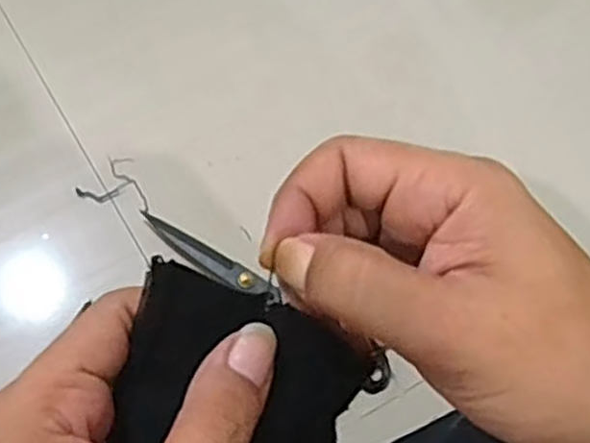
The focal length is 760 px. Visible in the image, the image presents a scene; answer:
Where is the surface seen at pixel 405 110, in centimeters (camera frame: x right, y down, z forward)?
(9.4, -9.8, 69.9)

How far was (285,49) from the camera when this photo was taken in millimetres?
709

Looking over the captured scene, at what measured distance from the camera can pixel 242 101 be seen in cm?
68.5

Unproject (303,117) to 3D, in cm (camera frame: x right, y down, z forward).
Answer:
(0.5, -9.2, 68.3)

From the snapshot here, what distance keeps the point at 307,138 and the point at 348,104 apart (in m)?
0.05

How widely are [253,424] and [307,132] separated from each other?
0.47 meters

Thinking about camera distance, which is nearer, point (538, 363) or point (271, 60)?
point (538, 363)

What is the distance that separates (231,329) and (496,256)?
0.272ft

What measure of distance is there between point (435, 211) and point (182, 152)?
0.43 m

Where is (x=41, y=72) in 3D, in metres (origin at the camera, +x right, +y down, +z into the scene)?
(-0.231, -0.136, 0.670)

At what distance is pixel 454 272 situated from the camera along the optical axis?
0.797 ft

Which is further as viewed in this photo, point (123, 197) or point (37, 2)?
point (37, 2)

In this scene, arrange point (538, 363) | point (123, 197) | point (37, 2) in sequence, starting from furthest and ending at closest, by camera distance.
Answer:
1. point (37, 2)
2. point (123, 197)
3. point (538, 363)

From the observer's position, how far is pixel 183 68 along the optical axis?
0.69 m

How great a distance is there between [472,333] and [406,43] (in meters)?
0.54

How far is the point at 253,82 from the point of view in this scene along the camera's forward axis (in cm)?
69.3

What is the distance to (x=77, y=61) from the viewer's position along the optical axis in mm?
678

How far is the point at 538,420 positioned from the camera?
0.755 feet

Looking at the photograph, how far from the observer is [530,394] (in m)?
0.23

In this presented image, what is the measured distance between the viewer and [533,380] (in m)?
0.23

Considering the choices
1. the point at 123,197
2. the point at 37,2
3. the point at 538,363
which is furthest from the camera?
the point at 37,2

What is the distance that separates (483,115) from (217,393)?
21.00 inches
